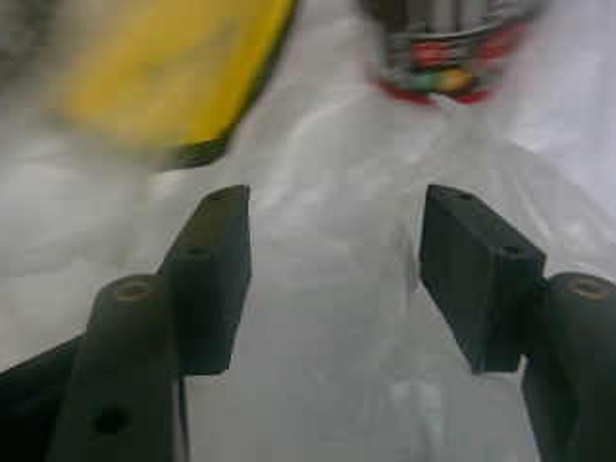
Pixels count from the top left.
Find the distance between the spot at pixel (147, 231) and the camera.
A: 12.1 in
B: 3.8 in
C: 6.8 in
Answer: C
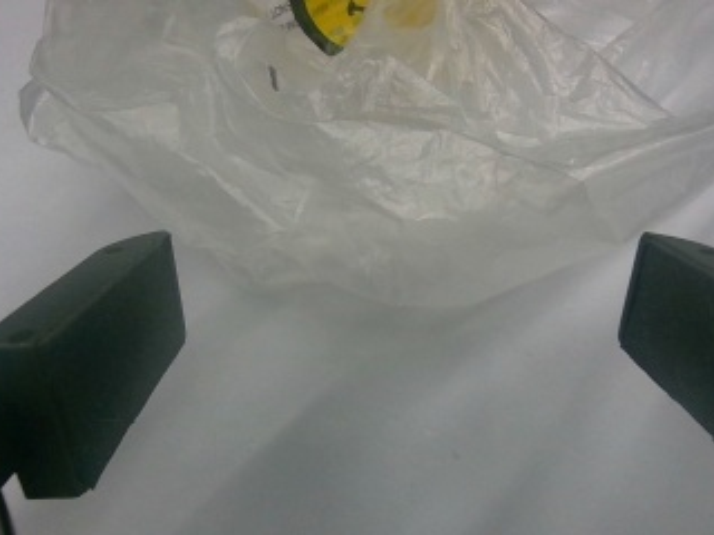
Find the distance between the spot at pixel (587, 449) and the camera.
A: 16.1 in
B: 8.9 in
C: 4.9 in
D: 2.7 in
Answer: C
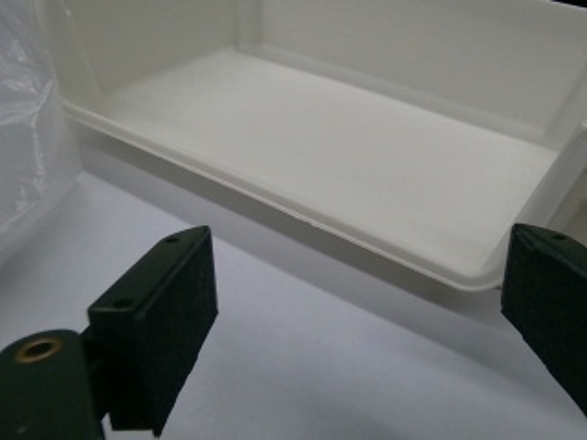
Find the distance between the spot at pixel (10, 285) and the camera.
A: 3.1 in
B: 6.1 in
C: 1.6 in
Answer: B
